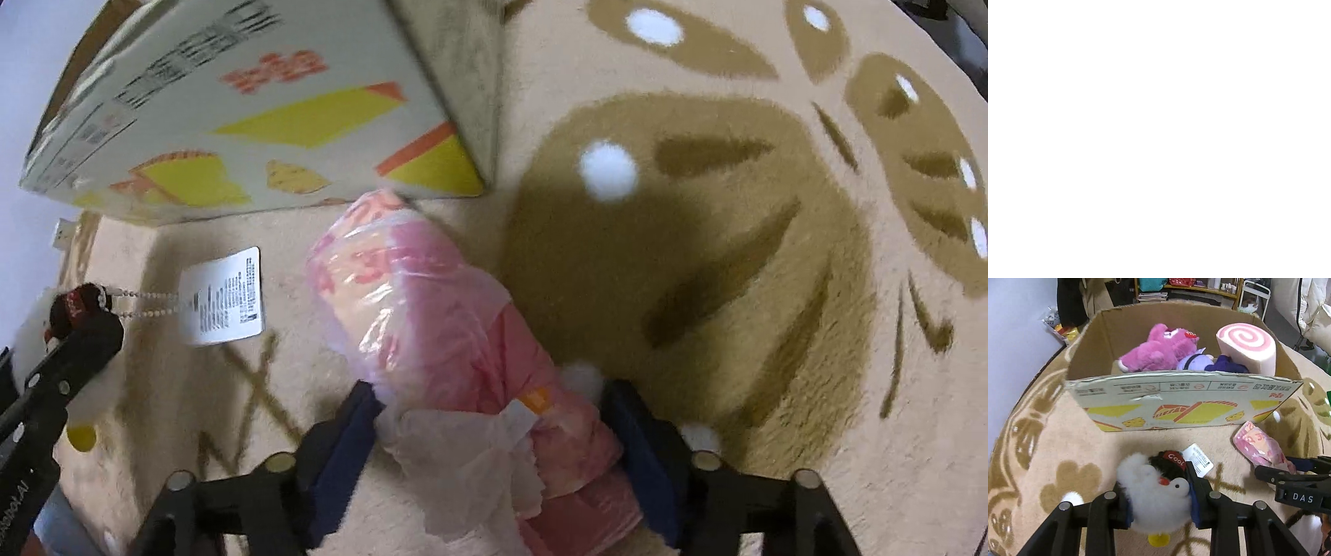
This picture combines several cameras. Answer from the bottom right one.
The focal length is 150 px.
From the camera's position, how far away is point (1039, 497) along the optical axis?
5.82 inches

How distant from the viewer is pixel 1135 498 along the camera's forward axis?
8.1cm

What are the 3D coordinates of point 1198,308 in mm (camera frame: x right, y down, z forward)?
(56, -160, 181)

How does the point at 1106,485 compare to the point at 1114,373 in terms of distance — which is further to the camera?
the point at 1114,373

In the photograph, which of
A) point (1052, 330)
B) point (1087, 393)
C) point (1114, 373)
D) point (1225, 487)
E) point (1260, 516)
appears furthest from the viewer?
point (1052, 330)

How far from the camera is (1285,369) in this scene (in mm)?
141

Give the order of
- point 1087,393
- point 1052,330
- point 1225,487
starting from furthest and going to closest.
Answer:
point 1052,330 > point 1225,487 > point 1087,393

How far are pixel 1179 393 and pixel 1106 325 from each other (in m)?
0.167

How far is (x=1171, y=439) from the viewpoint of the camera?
200 millimetres

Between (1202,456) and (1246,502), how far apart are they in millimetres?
89

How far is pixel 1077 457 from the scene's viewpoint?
0.614 feet

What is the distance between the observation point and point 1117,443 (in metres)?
0.198

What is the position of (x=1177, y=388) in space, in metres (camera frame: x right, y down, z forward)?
(0.015, -0.023, 0.125)

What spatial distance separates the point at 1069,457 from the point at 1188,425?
0.563 feet

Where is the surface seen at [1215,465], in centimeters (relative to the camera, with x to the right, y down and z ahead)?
(7.1, 6.1, 18.1)

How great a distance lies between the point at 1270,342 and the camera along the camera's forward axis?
4.63 inches

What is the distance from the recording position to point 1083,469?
7.02 inches

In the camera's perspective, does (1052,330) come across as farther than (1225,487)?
Yes

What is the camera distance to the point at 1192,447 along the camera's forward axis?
194 millimetres

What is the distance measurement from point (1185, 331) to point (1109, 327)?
11.4cm

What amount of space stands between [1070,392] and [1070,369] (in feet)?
0.070

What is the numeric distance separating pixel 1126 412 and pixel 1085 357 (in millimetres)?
79

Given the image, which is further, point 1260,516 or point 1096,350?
point 1096,350
